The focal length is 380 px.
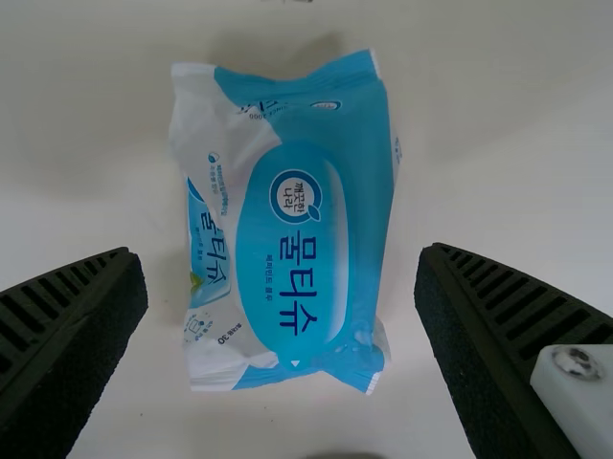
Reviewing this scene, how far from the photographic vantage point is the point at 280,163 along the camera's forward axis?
126 mm

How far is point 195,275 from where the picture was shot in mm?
175

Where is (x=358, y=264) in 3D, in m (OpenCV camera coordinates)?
(0.018, 0.014, 0.132)

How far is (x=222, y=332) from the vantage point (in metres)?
0.145

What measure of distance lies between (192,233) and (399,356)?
0.131m

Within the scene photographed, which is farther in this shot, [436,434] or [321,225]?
[436,434]

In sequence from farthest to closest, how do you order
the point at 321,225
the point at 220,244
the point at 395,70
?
the point at 395,70, the point at 220,244, the point at 321,225

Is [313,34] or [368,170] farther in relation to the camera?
[313,34]

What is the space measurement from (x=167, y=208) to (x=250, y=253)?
0.228ft

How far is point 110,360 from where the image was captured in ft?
0.313

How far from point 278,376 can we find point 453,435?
136 mm

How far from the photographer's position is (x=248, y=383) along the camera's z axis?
162 millimetres

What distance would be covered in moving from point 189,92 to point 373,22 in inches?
3.58

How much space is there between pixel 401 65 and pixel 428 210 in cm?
7.2

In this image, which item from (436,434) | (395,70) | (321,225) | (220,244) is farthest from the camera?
(436,434)

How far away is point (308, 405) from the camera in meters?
0.211

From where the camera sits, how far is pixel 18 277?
0.181 m

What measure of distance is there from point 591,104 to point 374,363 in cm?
16.8

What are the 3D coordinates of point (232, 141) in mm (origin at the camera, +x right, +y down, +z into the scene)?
(-26, -29, 130)

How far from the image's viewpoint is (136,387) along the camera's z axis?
0.654ft

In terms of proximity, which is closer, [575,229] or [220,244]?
[220,244]

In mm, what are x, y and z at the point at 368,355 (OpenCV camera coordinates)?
(25, 53, 150)

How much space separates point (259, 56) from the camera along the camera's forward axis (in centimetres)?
16.8
